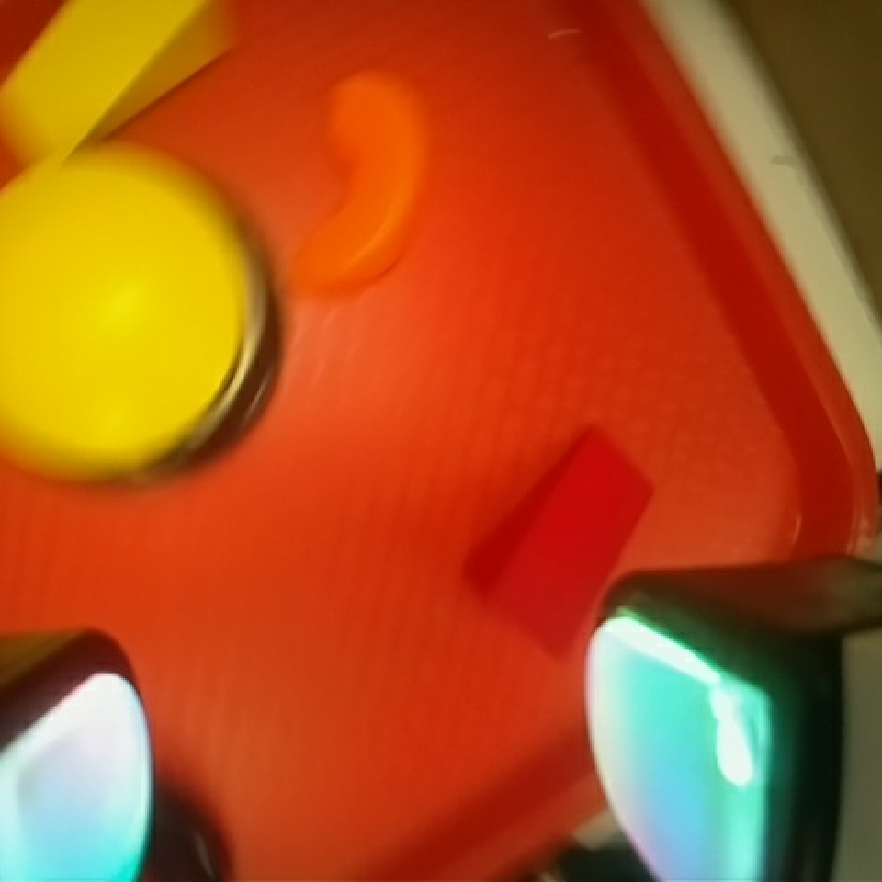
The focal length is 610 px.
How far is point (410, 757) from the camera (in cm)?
19.0
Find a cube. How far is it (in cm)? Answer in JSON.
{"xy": [563, 535], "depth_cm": 17.8}
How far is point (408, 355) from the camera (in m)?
0.184
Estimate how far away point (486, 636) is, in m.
0.191
